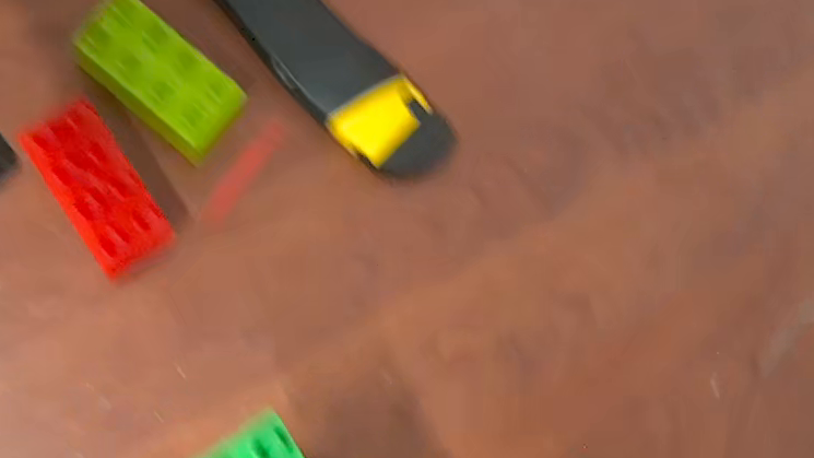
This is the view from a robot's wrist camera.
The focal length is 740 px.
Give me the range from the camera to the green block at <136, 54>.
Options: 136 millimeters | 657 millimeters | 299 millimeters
299 millimeters

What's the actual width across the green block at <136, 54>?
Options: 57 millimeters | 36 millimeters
36 millimeters

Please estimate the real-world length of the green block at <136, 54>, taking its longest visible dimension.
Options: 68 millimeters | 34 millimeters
68 millimeters

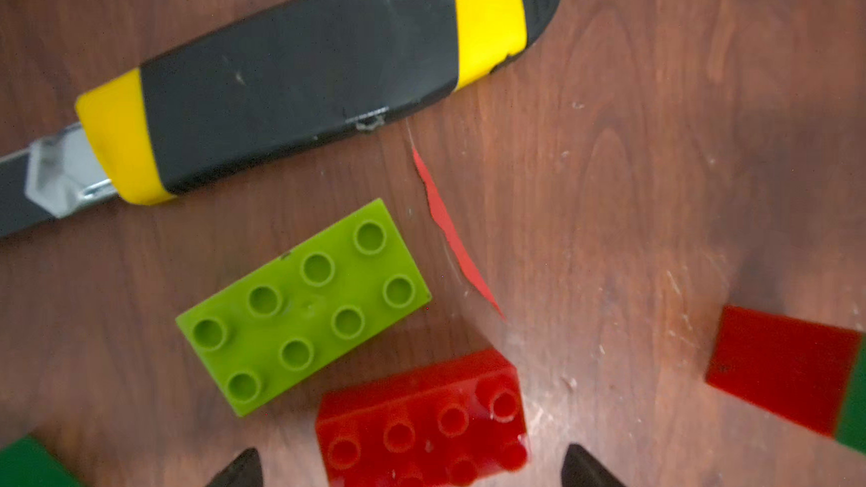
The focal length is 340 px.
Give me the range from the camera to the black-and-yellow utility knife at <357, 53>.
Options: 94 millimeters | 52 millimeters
94 millimeters

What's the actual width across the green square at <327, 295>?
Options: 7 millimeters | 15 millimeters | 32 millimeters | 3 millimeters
32 millimeters

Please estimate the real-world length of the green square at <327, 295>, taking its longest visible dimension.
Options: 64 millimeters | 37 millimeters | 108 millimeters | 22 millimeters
64 millimeters

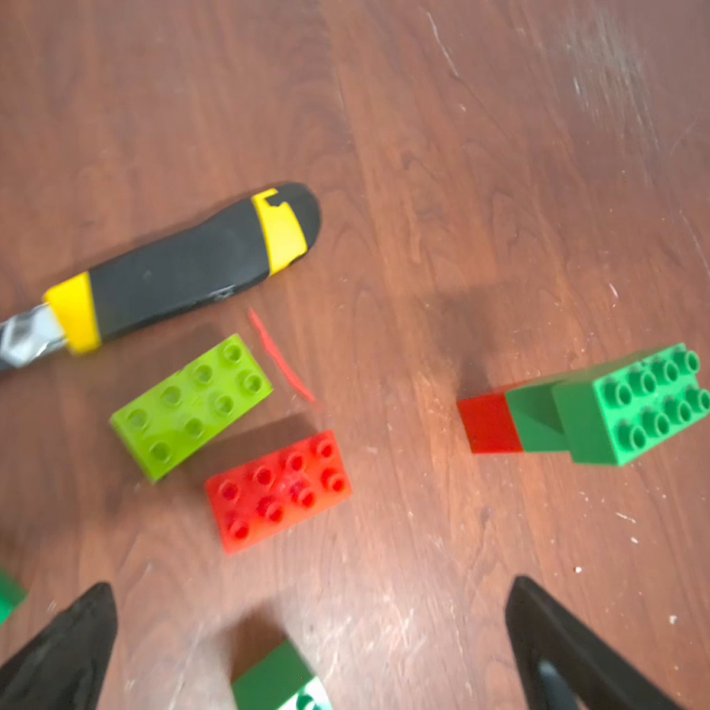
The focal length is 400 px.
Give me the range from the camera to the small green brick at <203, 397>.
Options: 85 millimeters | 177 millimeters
177 millimeters

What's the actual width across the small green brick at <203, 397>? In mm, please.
31 millimeters

